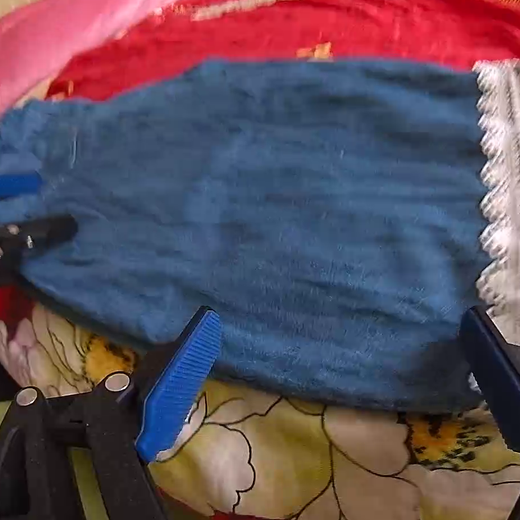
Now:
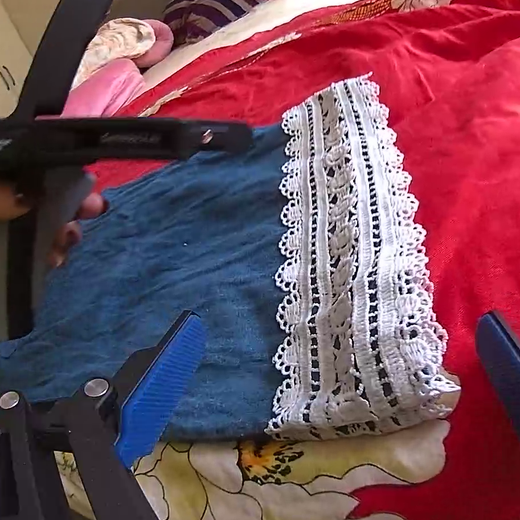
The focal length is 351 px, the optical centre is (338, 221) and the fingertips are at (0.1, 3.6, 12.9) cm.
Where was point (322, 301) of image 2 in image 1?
out of view
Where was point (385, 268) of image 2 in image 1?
out of view
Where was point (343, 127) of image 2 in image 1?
out of view
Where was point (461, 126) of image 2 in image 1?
out of view
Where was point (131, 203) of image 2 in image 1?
[259, 82]
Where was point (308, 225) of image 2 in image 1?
[516, 195]
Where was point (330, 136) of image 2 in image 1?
out of view
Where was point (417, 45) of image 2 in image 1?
out of view
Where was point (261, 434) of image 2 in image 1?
[448, 412]
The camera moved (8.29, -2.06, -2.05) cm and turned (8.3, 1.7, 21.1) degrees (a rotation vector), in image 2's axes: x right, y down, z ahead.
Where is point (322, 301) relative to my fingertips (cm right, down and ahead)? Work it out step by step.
In image 1: out of view, so can't triangulate
Depth by eye ≈ 13.9 cm
Right of the camera = (x − centre x) × depth ÷ focal length = (322 − 338) × 13.9 ÷ 351 = -0.6 cm
Down from the camera = (y − centre y) × depth ÷ focal length = (301 − 221) × 13.9 ÷ 351 = 3.2 cm
From the fingertips = (right, down, depth) − fingertips = (-0.6, 3.2, 13.9) − (0.1, 3.6, 12.9) = (-0.7, -0.4, 1.0) cm
Would closing now pinch that exact spot? maybe
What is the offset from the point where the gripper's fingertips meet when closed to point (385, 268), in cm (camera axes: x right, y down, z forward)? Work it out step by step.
In image 1: out of view, so can't triangulate
Depth by eye ≈ 13.5 cm
Right of the camera = (x − centre x) × depth ÷ focal length = (385 − 338) × 13.5 ÷ 351 = 1.8 cm
Down from the camera = (y − centre y) × depth ÷ focal length = (268 − 221) × 13.5 ÷ 351 = 1.8 cm
From the fingertips = (right, down, depth) − fingertips = (1.8, 1.8, 13.5) − (0.1, 3.6, 12.9) = (1.7, -1.8, 0.6) cm
Would closing now pinch that exact spot? maybe
